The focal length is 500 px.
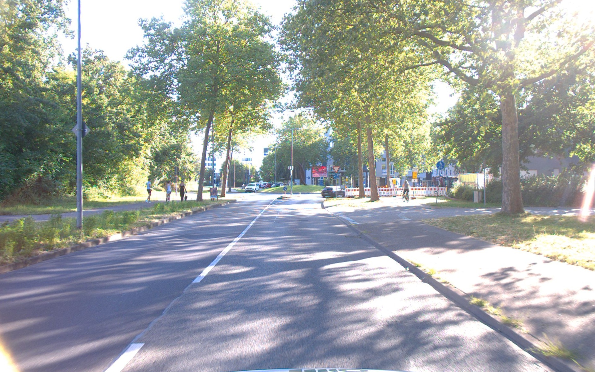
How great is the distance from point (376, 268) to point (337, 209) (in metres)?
21.6

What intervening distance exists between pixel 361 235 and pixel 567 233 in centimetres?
591

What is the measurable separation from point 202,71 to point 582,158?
2639 centimetres

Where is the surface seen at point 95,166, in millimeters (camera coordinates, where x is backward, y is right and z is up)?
(-43242, -17858, 1316)

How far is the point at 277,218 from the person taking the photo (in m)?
22.6

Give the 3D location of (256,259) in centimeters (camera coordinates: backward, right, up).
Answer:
(-1000, -92, -145)

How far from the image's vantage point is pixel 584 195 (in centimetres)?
2999

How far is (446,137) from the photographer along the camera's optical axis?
131 ft

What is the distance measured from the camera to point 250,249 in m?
11.5

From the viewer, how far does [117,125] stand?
173ft

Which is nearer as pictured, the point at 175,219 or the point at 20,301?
the point at 20,301

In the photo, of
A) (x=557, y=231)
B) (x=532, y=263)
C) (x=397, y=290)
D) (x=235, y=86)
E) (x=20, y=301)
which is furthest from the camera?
(x=235, y=86)

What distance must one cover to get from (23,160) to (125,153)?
22645 mm

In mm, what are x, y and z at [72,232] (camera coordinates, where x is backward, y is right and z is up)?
(-13666, -6268, -1290)

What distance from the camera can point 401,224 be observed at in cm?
1873

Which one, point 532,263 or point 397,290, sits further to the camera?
point 532,263

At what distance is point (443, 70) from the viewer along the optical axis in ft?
84.0

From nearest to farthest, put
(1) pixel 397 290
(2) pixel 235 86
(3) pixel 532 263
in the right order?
(1) pixel 397 290
(3) pixel 532 263
(2) pixel 235 86

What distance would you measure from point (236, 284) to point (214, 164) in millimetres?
36198

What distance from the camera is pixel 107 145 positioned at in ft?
149

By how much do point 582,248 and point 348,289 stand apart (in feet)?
20.4

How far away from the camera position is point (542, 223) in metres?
16.9

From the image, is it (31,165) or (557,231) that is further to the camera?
(31,165)
